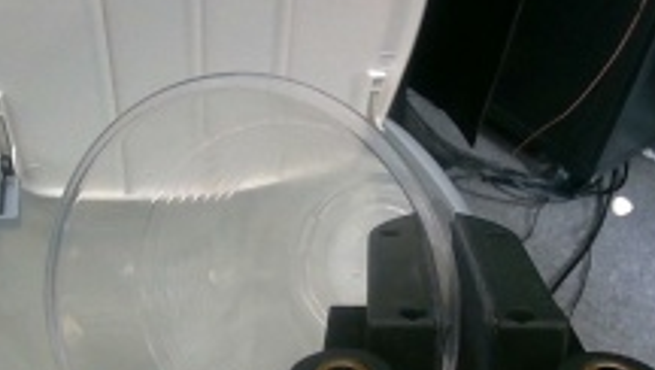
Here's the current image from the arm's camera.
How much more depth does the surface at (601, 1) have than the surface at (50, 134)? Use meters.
The surface at (601, 1) is more remote from the camera than the surface at (50, 134) by 1.07 m.
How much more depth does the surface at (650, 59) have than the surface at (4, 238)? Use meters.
The surface at (650, 59) is more remote from the camera than the surface at (4, 238) by 1.17 m.
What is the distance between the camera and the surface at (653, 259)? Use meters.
The z-distance from the camera to the surface at (653, 259) is 1.52 m.
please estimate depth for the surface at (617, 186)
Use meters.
In this image, the depth of the surface at (617, 186) is roughly 1.71 m.
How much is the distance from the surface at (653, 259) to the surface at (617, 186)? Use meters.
Between the surface at (653, 259) and the surface at (617, 186), the distance is 0.26 m.
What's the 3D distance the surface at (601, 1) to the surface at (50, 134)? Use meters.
The surface at (601, 1) and the surface at (50, 134) are 1.31 m apart.
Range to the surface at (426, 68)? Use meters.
The surface at (426, 68) is at a depth of 1.55 m.
